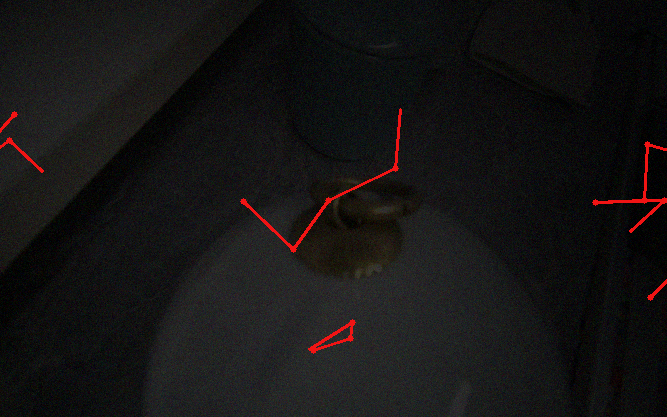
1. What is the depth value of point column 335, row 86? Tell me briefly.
About 111 mm from the camera.
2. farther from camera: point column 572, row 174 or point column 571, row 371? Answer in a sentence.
That's point column 572, row 174.
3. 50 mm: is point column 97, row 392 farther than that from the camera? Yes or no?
yes
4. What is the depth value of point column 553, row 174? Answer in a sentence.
It's about 194 mm away.
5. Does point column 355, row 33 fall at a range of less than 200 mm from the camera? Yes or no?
yes
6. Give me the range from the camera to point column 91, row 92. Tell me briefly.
74 mm.
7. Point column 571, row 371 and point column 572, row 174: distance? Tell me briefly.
Around 146 mm, point to point.
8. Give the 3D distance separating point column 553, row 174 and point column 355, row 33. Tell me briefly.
Approximately 204 mm.
